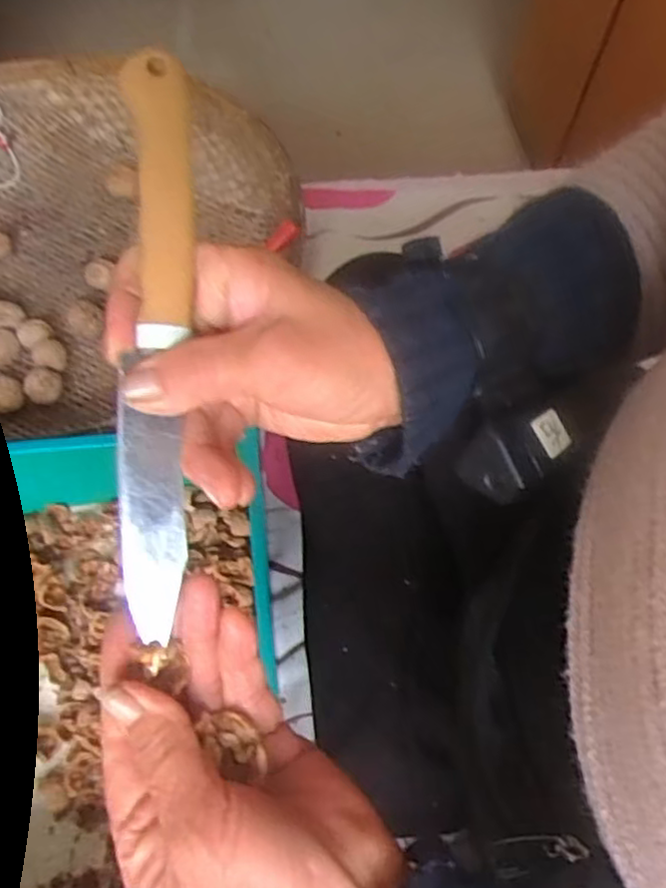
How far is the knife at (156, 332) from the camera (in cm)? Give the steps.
Opposite edges: (160, 52), (152, 645)
Actual span across the view ≈ 21.4 cm
Span in pixels = sqrt((160 - 152)^2 + (645 - 52)^2) = 593 px
Focal length ≈ 700 px
Distance from the camera = focal length * actual span / span in pixels = 700 * 21.4 / 593 = 25.3 cm
